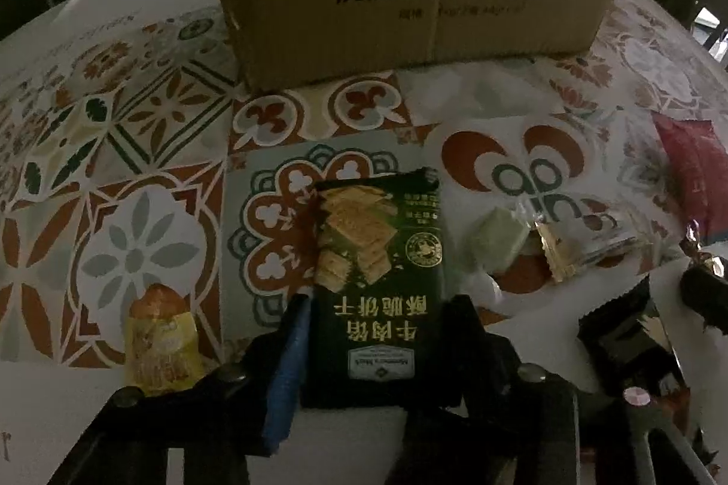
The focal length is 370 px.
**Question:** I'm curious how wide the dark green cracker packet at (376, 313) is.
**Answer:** 4.2 cm

